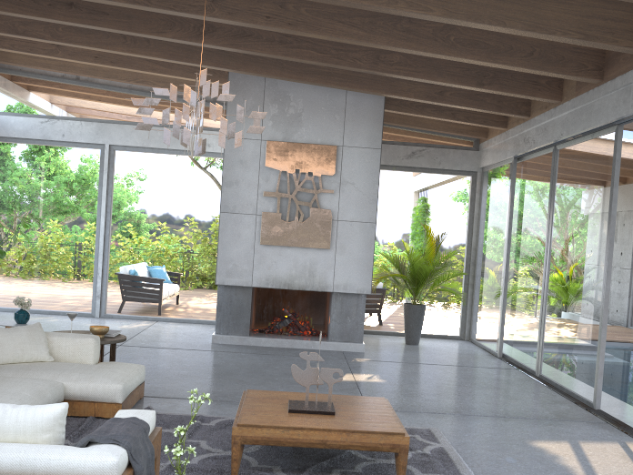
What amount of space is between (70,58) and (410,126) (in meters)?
4.91

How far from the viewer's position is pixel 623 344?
14033 mm

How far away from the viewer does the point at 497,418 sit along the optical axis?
6982mm

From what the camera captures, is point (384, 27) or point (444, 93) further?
point (444, 93)

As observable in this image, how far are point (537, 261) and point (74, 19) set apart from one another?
19.6ft

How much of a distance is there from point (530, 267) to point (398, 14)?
461 cm

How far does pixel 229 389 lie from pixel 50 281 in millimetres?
6097

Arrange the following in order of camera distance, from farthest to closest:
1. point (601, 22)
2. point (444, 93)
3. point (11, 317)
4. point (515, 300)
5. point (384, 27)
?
point (11, 317)
point (515, 300)
point (444, 93)
point (384, 27)
point (601, 22)

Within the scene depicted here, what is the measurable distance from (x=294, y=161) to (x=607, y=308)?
14.8 feet

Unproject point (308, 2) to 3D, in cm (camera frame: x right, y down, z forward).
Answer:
(-7, -218, 759)

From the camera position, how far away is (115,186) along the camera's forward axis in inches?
497

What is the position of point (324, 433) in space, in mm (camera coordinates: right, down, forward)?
(46, 1150, 4689)

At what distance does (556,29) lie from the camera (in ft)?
21.3

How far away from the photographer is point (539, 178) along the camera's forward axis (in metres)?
9.99

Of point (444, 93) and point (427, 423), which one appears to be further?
point (444, 93)

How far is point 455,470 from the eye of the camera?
5209mm

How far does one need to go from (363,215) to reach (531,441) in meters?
4.90

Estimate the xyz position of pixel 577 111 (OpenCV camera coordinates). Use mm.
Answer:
(2716, -1306, 8381)

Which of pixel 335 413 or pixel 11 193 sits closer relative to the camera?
pixel 335 413

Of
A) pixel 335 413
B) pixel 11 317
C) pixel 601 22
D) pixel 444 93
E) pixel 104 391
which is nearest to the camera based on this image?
pixel 335 413

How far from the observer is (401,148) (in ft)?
41.6

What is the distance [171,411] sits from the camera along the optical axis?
643 cm

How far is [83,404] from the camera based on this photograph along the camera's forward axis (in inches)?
236
